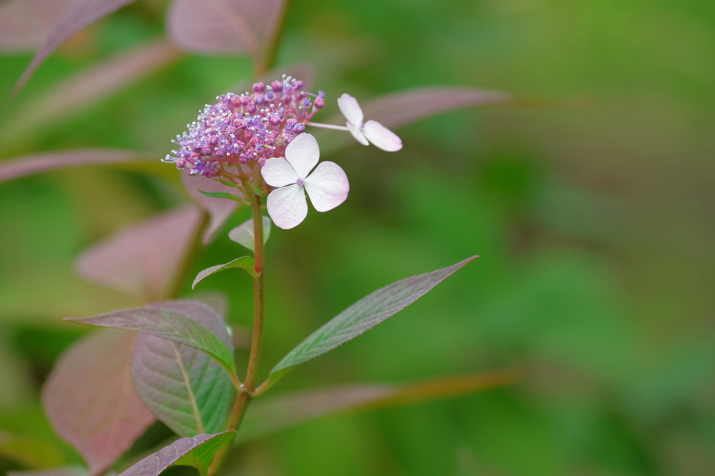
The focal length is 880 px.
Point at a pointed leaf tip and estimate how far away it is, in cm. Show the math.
Pixel: (364, 316)
Edge pixels: (271, 370), (476, 256)
Size in the image = √((476 - 271)² + (370 - 256)²) = 235 px
True size ≈ 6.3 cm
Depth = focal length × true size / size in the image = 880 × 6.3 / 235 = 23.6 cm
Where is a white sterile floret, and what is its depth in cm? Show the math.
Pixel: (299, 179)
Edge pixels: (273, 222), (319, 150)
Size in the image = √((319 - 273)² + (222 - 150)²) = 85 px
True size ≈ 2.2 cm
Depth = focal length × true size / size in the image = 880 × 2.2 / 85 = 22.8 cm
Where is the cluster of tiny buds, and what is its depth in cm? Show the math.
Pixel: (245, 128)
Edge pixels: (163, 161), (322, 92)
Size in the image = √((322 - 163)² + (161 - 92)²) = 173 px
True size ≈ 4.8 cm
Depth = focal length × true size / size in the image = 880 × 4.8 / 173 = 24.4 cm
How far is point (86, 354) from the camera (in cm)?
34.0
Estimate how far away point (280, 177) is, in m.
0.23
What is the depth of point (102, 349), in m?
0.34
